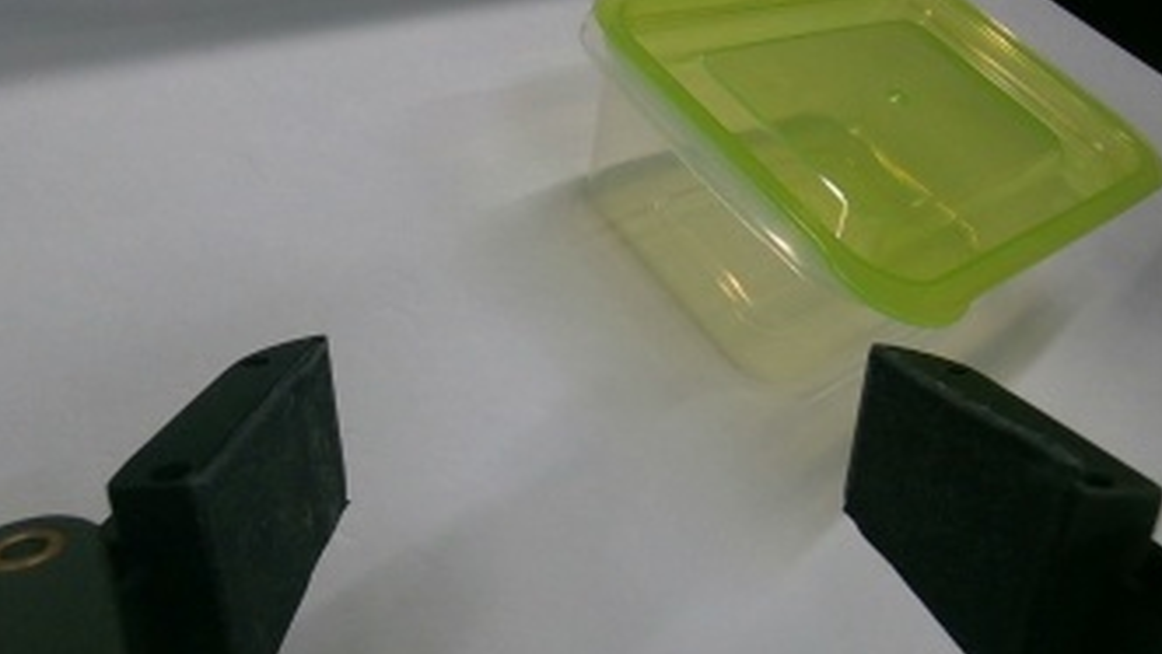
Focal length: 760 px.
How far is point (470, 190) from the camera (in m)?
0.20
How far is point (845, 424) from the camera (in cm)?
19.2
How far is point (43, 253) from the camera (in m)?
0.15
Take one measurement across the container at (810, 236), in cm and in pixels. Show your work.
Physical span ≈ 15.1 cm
Opposite edges: (593, 188), (1156, 188)
Span in the image = 1156 − 593 = 563 px
